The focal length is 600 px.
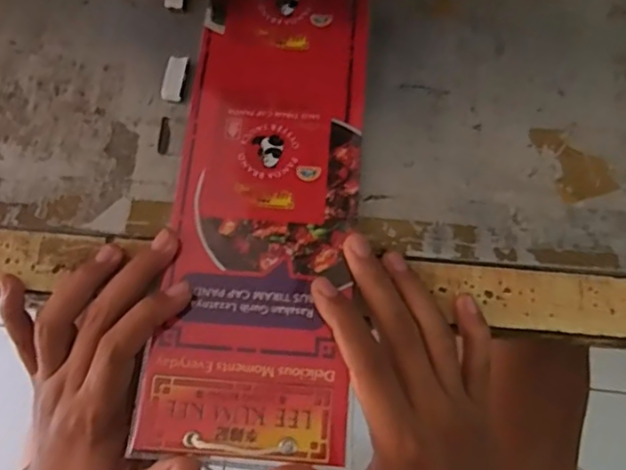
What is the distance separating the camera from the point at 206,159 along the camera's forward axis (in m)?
0.35

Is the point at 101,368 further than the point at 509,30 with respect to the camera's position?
No

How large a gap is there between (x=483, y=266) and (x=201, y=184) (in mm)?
167

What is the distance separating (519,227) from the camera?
1.107 feet

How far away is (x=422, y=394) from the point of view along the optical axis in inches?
12.00

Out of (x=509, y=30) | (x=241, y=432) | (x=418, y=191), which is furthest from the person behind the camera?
(x=509, y=30)

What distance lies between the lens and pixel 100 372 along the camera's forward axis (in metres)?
0.31

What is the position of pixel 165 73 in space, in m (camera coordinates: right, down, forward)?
(-0.091, -0.100, 0.367)

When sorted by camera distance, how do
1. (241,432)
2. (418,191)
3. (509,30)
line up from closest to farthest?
(241,432) < (418,191) < (509,30)

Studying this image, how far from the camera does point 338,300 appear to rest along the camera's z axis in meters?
0.31

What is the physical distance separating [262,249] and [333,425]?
100mm

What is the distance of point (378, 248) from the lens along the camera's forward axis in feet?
1.09

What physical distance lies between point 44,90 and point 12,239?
9.7 cm

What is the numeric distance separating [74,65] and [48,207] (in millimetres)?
98

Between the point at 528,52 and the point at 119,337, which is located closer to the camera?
the point at 119,337

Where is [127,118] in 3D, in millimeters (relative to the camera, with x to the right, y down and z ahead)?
(-113, -71, 361)

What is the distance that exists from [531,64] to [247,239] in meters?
0.21

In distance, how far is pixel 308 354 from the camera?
314 millimetres

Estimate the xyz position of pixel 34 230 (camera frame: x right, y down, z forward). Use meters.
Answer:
(-0.160, -0.002, 0.343)

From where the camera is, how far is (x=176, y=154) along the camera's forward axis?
353 mm

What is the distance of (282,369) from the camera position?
0.31m

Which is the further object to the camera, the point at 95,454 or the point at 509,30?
the point at 509,30

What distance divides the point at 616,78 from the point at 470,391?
0.22 metres
